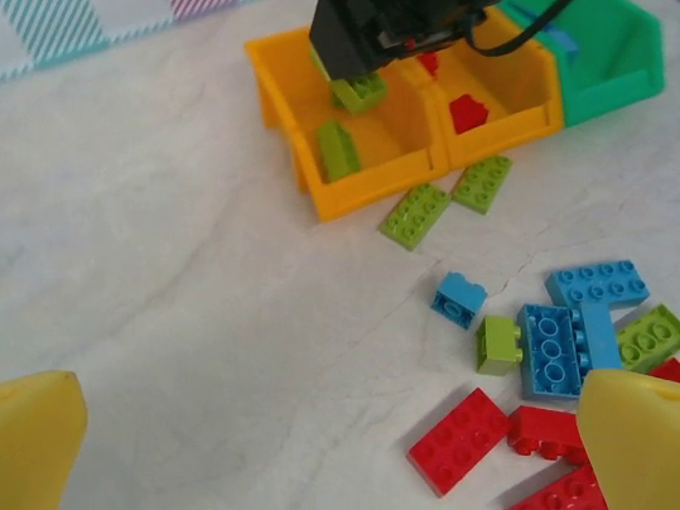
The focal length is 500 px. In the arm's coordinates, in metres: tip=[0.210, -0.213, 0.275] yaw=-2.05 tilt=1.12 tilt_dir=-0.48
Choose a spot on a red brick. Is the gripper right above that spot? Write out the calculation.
Red brick: pixel (469, 111)
Where the gripper would land: below the picture
Gap right in the picture ≈ 0.138 m
Gap up in the picture ≈ 0.333 m
Picture right, in the arm's axes = (cos(yaw), sin(yaw)) = (cos(-2.05), sin(-2.05)) = (-0.461, -0.887)
Picture up, in the arm's axes = (-sin(yaw), cos(yaw)) = (0.887, -0.461)
Move = gap right × picture right + gap up × picture up = 0.138 × (-0.461, -0.887) + 0.333 × (0.887, -0.461) = (0.232, -0.276) m
Target = tip + move = (0.210, -0.213) + (0.232, -0.276) = (0.442, -0.489) m
Distance to move = √(0.232² + (-0.276)²) = 0.361 m
Lined up (within 0.02 m)? 0.361 ≥ 0.02, so no
